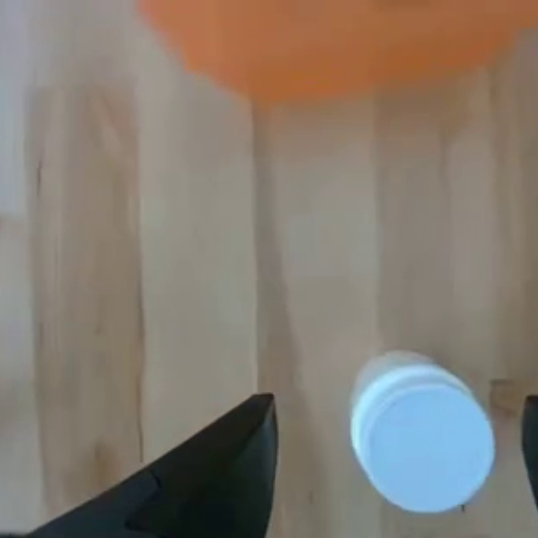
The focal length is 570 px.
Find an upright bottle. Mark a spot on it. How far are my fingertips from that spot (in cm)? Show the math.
Where the fingertips would meet: pixel (402, 420), depth ≈ 11.0 cm
Upright bottle: pixel (424, 440), depth ≈ 16.5 cm
Forward = object depth − fingertip depth = 16.5 − 11.0 = 5.5 cm
Right of the fingertips ≈ 1.2 cm
Down from the fingertips ≈ 1.5 cm
Total distance = √(forward² + right² + down²) = √(5.5² + 1.2² + 1.5²) = 5.8 cm
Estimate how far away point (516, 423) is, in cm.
24.1
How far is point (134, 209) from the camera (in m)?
0.229
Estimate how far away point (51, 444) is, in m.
0.240
